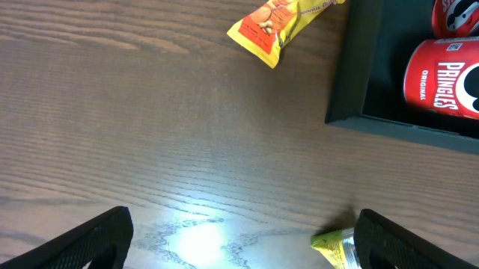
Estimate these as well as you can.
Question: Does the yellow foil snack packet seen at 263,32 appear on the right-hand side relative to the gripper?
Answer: yes

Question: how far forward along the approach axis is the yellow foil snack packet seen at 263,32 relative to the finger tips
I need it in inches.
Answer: 7.8 in

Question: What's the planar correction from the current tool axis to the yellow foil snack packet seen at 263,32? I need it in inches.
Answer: 0.9 in to the right, then 2.3 in up

